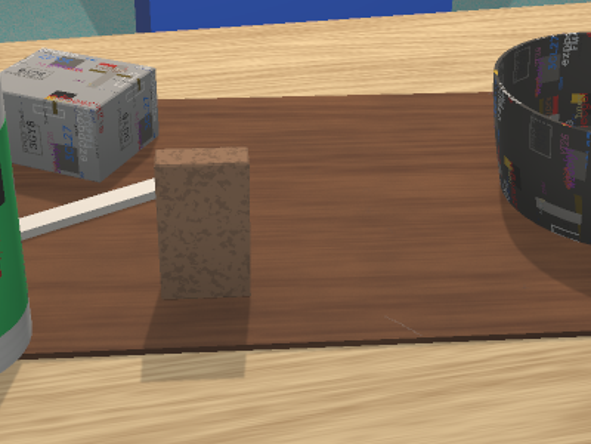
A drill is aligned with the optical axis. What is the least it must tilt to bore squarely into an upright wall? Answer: approx. 30 degrees
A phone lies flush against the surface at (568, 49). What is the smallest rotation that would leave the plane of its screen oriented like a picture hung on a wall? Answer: approx. 5 degrees
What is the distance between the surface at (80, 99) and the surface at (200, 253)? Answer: approx. 13 centimetres
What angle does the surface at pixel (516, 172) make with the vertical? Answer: approx. 10 degrees
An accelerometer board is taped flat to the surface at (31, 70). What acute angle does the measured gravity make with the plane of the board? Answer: approx. 90 degrees
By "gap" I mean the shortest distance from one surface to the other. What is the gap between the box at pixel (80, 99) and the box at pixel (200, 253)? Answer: approx. 9 centimetres
